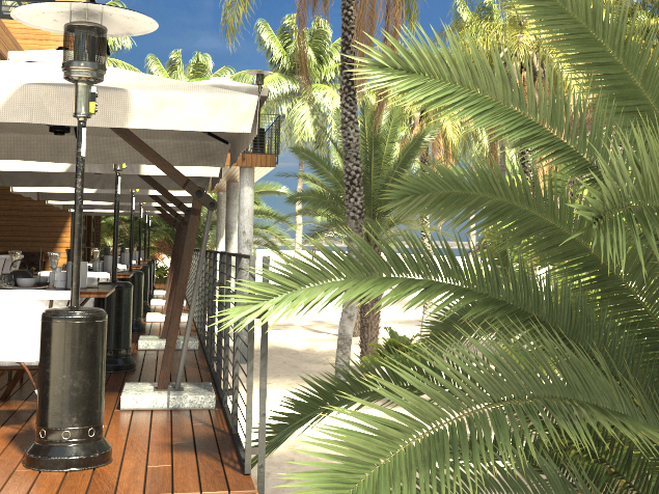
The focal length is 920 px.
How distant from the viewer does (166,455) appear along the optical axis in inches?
184

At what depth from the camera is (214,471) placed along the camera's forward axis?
434 centimetres

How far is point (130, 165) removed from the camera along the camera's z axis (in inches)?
327

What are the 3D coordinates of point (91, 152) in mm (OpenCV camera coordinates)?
(-1870, -751, 7273)

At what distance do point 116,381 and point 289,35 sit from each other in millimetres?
46447

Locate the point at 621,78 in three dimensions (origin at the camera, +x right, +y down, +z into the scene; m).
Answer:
(1.44, -0.83, 4.44)

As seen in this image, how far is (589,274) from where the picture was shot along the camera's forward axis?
15.2 ft

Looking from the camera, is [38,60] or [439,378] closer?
[439,378]

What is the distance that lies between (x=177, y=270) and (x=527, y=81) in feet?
20.8

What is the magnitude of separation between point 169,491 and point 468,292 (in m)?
1.54

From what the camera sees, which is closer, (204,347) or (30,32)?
(204,347)

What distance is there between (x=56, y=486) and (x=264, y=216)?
108 ft

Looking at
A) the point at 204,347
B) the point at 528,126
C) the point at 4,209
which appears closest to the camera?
the point at 528,126

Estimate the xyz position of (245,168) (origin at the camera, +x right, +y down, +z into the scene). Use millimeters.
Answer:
(-2088, -1955, 22884)

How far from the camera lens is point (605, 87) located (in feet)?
14.6

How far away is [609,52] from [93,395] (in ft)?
9.85

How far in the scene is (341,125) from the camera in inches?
845

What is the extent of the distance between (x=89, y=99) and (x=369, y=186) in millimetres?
16205

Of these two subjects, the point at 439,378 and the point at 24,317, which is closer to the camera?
the point at 439,378

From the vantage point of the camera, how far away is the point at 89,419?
4408 millimetres

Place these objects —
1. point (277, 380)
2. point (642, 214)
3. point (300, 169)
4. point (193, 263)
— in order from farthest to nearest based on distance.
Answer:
point (300, 169) > point (277, 380) > point (193, 263) > point (642, 214)

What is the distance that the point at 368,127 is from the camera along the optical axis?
67.9 ft

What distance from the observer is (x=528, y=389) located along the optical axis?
3131mm
